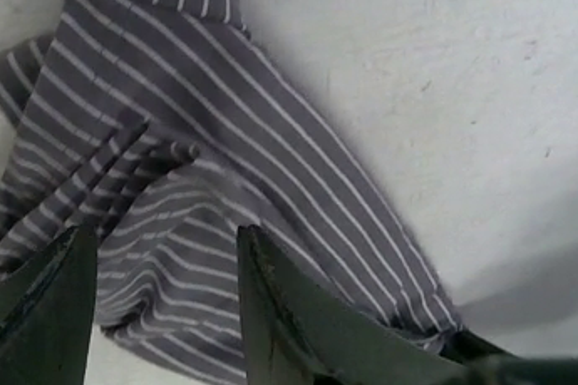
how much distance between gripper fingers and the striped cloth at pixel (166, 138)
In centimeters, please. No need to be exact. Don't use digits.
five centimetres

